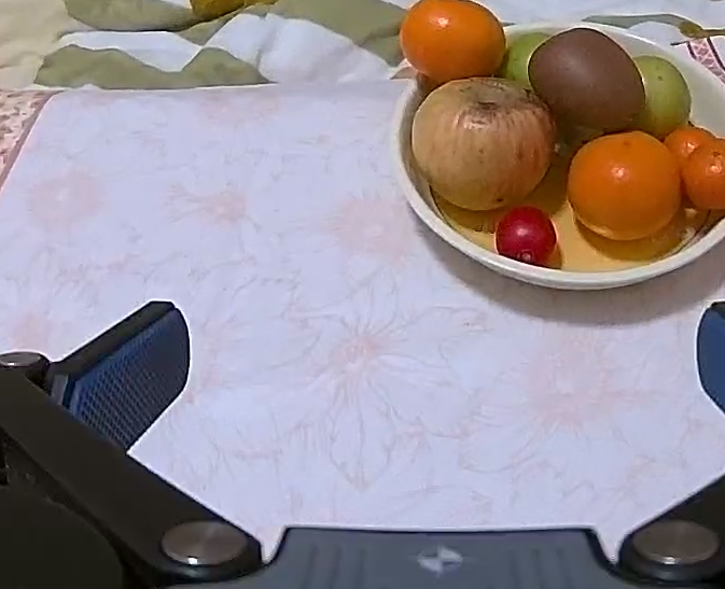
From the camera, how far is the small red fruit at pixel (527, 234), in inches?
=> 14.9 in
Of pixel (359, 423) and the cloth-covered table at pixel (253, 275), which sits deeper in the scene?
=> the cloth-covered table at pixel (253, 275)
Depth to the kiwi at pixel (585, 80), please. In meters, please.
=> 0.373 m
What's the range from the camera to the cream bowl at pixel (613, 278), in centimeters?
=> 35.2 cm
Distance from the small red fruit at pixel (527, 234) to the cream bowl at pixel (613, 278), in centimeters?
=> 4.9 cm
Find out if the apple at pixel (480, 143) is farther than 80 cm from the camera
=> no
